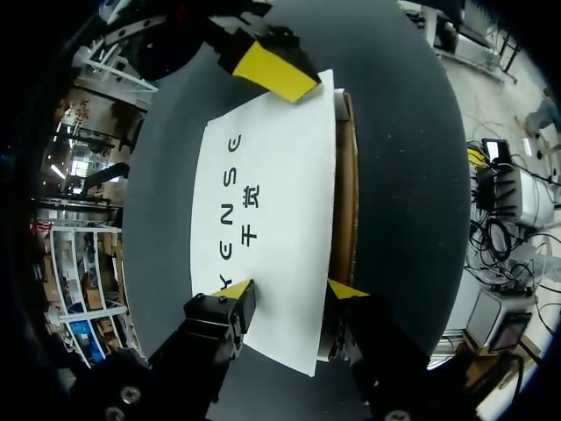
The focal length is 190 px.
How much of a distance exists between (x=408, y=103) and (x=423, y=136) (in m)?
0.038

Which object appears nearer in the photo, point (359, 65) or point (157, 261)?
point (359, 65)

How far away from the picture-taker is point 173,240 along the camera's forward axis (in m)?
0.247

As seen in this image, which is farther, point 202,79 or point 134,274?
point 134,274

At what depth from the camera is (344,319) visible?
70 millimetres

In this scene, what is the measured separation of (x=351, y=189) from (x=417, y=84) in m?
0.147

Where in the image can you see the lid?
(264,175)

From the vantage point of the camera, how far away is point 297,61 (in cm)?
7.8

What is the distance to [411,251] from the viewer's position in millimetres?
123

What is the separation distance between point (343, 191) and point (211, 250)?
4.67 inches

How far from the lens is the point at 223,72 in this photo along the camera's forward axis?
237 millimetres

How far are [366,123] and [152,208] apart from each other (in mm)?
376

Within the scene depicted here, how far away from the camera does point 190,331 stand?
0.058m

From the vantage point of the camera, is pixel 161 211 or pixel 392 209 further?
pixel 161 211

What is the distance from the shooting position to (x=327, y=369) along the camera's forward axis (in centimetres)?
14.1

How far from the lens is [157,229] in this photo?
27.5cm

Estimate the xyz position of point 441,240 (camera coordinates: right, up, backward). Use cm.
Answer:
(12.5, -2.0, -11.2)

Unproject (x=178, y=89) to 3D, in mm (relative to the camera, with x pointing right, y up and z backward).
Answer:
(-268, 311, -308)
